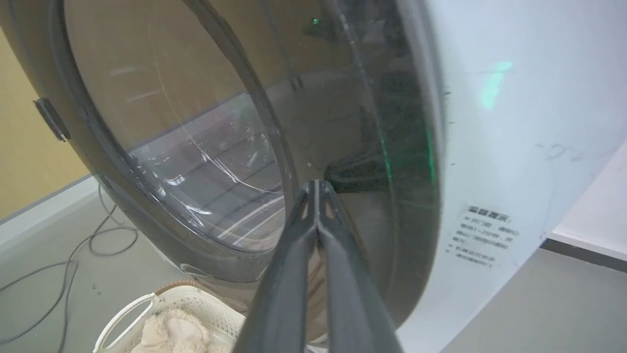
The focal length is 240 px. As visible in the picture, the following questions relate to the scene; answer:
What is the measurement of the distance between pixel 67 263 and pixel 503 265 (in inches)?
39.88

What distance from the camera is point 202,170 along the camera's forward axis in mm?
351

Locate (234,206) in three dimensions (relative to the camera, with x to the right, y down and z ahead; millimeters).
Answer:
(-109, 43, 339)

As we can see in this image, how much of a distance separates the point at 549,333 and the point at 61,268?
1258 mm

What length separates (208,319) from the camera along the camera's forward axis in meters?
0.470

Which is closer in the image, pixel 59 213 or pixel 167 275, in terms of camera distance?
pixel 167 275

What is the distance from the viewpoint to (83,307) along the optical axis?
0.571m

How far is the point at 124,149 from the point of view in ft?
1.102

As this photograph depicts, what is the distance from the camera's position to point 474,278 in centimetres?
16.6

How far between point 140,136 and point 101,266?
1.928ft

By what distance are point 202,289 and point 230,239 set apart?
0.212m

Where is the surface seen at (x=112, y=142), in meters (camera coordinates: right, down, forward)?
(-0.279, -0.045, 0.329)

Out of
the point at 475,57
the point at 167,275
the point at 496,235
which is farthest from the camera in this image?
the point at 167,275

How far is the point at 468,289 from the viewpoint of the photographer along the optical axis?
17.5 cm

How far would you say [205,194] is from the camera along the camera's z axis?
350 millimetres

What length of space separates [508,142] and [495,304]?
64.4cm

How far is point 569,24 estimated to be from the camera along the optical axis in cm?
7.9

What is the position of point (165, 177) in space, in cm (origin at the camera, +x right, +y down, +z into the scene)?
(-21.7, 0.4, 35.4)

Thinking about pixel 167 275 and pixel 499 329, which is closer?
pixel 499 329

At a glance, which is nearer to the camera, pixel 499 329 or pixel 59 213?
pixel 499 329

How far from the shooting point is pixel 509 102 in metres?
0.101

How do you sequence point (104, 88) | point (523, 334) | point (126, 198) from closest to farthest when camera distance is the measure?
point (104, 88) < point (126, 198) < point (523, 334)

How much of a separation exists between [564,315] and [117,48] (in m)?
0.953
